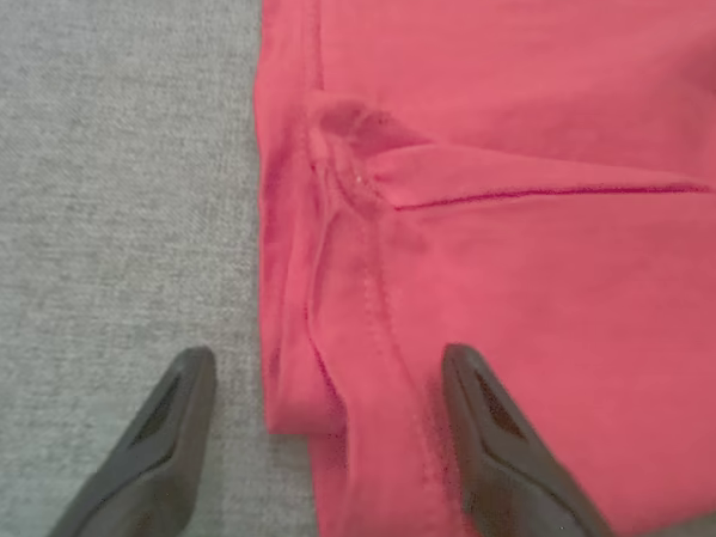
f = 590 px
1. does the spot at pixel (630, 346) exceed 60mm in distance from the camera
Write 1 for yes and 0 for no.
1
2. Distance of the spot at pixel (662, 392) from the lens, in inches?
Somewhere near 4.4in.
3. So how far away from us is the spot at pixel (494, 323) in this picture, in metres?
0.116m, roughly.
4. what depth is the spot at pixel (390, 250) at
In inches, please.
It's about 4.8in away.
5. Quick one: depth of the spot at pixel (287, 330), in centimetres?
I'd estimate 10.6cm.
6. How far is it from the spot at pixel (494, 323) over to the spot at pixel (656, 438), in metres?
Roughly 0.035m.
